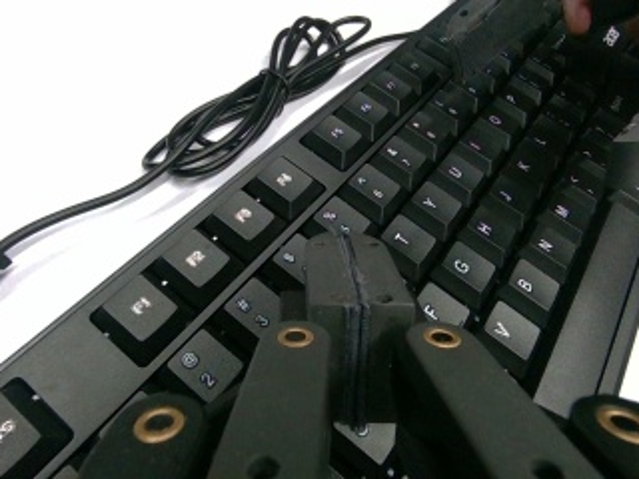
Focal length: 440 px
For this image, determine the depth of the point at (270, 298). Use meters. 0.114 m.
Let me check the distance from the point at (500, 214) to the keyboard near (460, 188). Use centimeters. 1.6 cm.
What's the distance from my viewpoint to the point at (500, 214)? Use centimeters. 14.7 cm.
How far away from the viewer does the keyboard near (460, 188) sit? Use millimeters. 150 mm.
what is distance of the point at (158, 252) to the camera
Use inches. 4.6 in.
